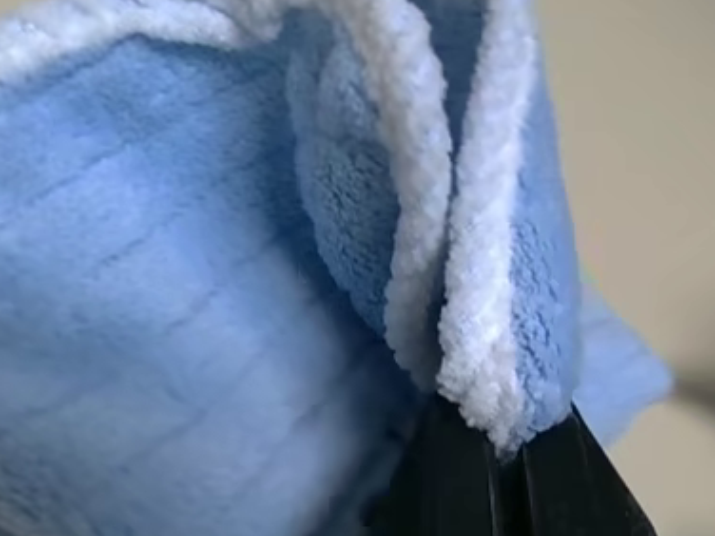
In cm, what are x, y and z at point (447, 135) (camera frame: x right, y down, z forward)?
(1.3, -1.9, 10.8)

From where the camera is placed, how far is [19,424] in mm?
114

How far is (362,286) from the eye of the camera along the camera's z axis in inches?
5.16

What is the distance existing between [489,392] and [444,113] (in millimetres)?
43

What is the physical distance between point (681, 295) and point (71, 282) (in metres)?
0.248

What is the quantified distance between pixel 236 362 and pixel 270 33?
0.185 feet

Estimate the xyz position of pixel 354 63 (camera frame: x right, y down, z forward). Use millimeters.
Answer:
(0, -32, 121)

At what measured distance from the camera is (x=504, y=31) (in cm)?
10.8

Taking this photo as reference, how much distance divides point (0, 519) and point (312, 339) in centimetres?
5.4

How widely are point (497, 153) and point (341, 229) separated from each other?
0.037 meters

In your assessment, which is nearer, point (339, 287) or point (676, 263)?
point (339, 287)

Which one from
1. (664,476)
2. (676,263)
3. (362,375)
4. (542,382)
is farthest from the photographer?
(676,263)

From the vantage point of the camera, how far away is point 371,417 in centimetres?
12.1

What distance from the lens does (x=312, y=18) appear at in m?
0.126

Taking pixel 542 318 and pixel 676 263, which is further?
pixel 676 263

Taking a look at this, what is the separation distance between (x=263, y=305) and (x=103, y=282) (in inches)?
1.03

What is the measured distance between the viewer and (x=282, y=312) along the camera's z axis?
0.434 feet

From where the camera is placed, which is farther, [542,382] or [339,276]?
[339,276]

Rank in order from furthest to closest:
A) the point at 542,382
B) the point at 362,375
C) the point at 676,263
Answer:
the point at 676,263 > the point at 362,375 > the point at 542,382

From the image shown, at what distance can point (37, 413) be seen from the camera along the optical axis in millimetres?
116

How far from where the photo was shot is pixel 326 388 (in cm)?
12.6

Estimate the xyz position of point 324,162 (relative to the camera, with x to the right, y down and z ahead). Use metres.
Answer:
(-0.005, -0.018, 0.129)

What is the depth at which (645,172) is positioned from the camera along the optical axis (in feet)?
1.148
